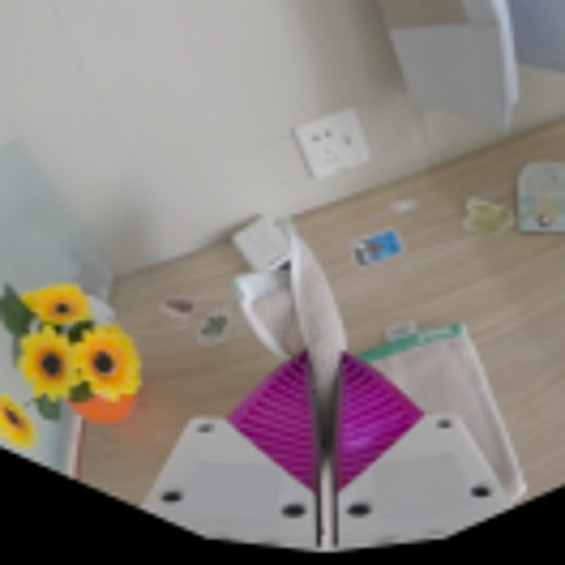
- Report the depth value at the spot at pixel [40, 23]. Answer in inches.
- Around 12.8in.
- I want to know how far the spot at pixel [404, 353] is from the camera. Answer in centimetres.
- Somewhere near 34.2cm.
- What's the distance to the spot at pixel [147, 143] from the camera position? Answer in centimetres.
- 47.7cm or so.
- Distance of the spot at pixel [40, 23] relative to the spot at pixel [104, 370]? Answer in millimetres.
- Around 442mm.
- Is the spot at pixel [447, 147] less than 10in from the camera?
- no
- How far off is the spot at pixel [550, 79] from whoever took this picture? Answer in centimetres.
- Estimated at 42.2cm.
